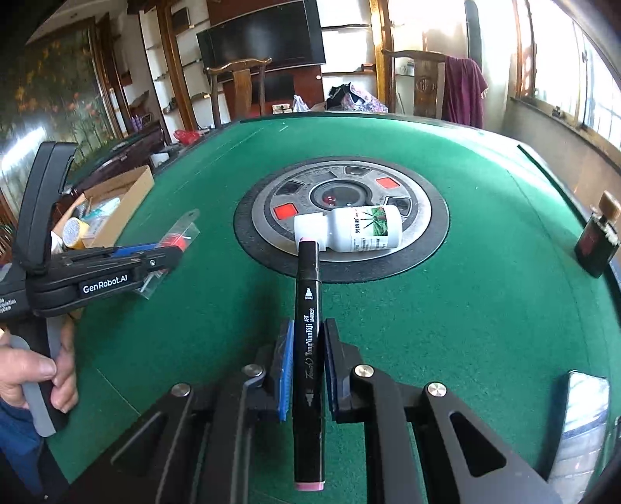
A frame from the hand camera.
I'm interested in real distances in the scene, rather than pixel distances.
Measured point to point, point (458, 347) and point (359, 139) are 37cm apart.
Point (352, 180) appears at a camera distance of 27cm.
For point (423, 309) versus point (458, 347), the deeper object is point (423, 309).
